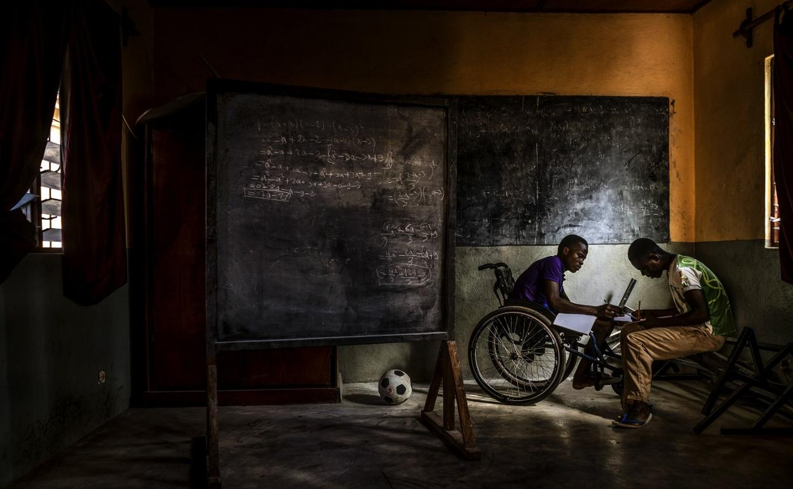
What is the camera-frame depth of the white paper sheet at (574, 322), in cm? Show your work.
Edges: (553, 320), (593, 325)
Physical size parallel to the image plane ≈ 30.0 cm
Apparent size = √((593 - 553)² + (325 - 320)²) = 40 px
Focal length ≈ 530 px
Depth = focal length · physical size / apparent size = 530 · 30.0 / 40 = 397.5 cm
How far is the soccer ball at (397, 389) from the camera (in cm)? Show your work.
Edges: (395, 369), (395, 404)
Physical size parallel to the image plane ≈ 27.1 cm
Apparent size = 404 - 369 = 35 px
Depth = focal length · physical size / apparent size = 530 · 27.1 / 35 = 410.4 cm
